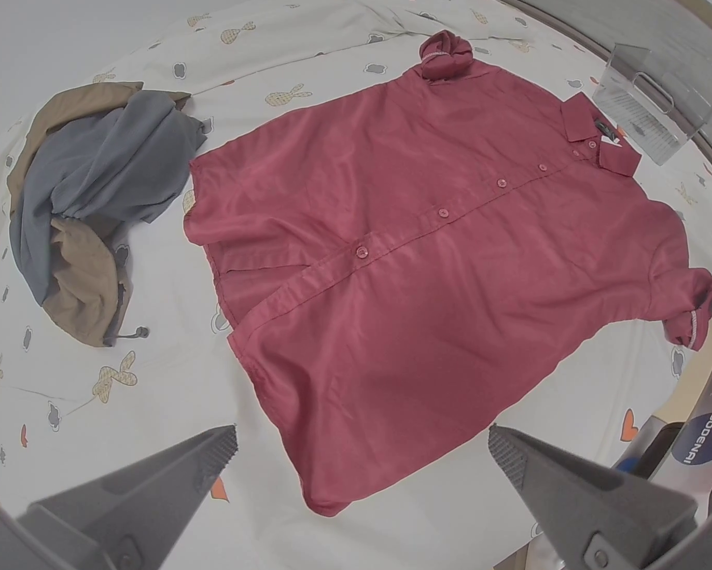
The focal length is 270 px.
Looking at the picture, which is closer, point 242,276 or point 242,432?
point 242,432

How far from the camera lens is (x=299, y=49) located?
0.466m

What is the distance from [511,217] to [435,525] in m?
0.332

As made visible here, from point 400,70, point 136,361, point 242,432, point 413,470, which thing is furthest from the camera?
point 400,70

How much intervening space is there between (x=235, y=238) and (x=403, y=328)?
0.191 metres

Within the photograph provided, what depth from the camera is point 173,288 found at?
287 millimetres

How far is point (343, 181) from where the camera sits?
1.025 ft

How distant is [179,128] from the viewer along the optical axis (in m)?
0.320

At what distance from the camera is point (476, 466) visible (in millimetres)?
200

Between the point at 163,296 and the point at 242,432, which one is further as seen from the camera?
the point at 163,296

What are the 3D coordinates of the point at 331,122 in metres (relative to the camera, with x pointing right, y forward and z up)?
(-0.035, 0.342, 0.227)

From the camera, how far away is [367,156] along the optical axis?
1.060ft

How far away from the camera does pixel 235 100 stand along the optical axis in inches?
16.98

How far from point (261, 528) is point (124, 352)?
0.827 feet

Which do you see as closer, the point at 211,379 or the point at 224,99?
the point at 211,379

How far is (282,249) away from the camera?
27.5 centimetres

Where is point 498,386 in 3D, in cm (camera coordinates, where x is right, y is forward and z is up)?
(12.5, 20.9, -8.8)

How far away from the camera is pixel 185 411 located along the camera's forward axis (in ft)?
0.757

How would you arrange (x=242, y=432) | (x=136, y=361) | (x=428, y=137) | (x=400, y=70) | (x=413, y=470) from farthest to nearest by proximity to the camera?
(x=400, y=70), (x=428, y=137), (x=136, y=361), (x=242, y=432), (x=413, y=470)

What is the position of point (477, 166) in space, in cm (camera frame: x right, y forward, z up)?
(15.5, 31.3, 15.3)

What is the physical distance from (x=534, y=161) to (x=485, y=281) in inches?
8.77

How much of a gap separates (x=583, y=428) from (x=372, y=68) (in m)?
0.646

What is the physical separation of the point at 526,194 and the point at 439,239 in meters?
0.142
